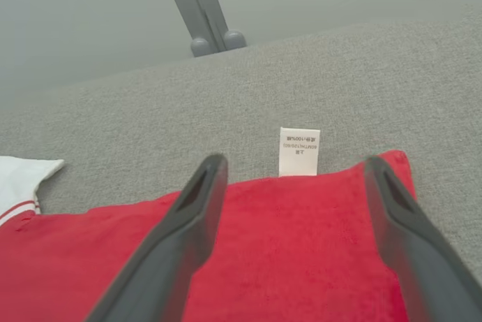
**Wider than 5 centimeters? I mean the label. (Y/N)**
N

**How far back from the lens is the label in cm?**
About 22.9 centimeters

